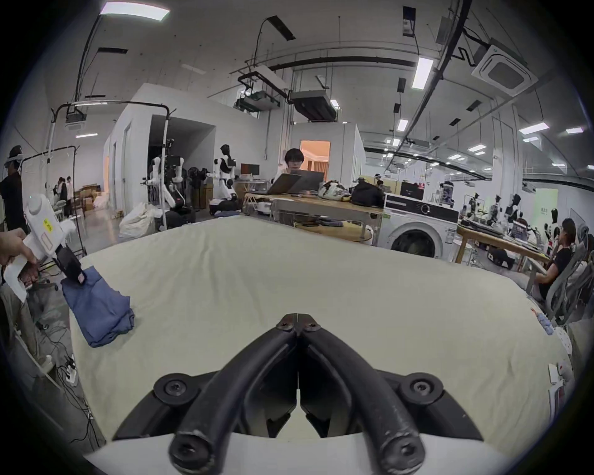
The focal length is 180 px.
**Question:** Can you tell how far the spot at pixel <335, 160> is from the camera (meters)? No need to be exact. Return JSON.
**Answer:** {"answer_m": 5.7}

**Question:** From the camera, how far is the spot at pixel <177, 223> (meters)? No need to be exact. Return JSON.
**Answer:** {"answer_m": 2.3}

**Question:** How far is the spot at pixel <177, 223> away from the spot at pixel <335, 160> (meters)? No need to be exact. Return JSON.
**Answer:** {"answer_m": 5.2}

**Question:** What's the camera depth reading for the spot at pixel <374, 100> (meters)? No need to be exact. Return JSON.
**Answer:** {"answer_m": 5.7}

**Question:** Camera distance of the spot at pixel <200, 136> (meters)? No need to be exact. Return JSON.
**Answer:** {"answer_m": 4.1}

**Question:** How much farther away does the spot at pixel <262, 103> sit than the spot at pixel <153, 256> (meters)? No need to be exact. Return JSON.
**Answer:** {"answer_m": 4.0}

